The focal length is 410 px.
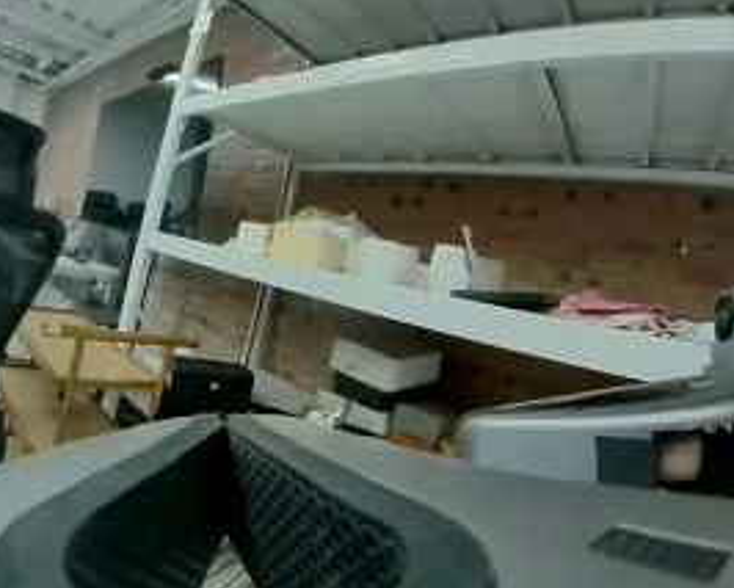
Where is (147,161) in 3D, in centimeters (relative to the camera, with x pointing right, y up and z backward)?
(-93.5, 56.9, -157.5)

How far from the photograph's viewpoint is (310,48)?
145.0cm

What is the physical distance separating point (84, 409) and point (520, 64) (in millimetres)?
1359

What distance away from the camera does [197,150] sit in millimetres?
1166

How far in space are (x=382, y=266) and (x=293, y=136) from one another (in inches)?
23.34

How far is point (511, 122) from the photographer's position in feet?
2.985

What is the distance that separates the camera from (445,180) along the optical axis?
135.0 centimetres

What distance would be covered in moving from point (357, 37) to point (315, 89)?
28.18 inches

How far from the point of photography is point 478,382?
1.261 m

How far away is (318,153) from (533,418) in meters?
1.375

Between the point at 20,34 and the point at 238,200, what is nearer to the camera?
the point at 238,200

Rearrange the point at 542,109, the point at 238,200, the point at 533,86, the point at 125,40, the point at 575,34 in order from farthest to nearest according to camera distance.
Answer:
1. the point at 125,40
2. the point at 238,200
3. the point at 542,109
4. the point at 533,86
5. the point at 575,34

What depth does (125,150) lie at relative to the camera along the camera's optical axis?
1.678 metres

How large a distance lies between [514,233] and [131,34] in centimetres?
304.7

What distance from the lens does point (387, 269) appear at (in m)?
0.872

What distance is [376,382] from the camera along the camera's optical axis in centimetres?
106.3

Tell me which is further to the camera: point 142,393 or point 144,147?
point 144,147

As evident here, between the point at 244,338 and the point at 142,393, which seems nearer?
the point at 142,393

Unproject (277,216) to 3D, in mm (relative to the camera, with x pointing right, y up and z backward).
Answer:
(-346, 304, -1620)

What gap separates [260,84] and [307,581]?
3.277 ft

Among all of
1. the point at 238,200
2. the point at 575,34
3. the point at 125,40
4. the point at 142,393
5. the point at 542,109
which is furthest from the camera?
the point at 125,40

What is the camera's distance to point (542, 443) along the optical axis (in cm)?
14.6

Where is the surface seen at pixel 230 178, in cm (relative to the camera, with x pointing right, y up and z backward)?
(-64.0, 55.6, -188.6)
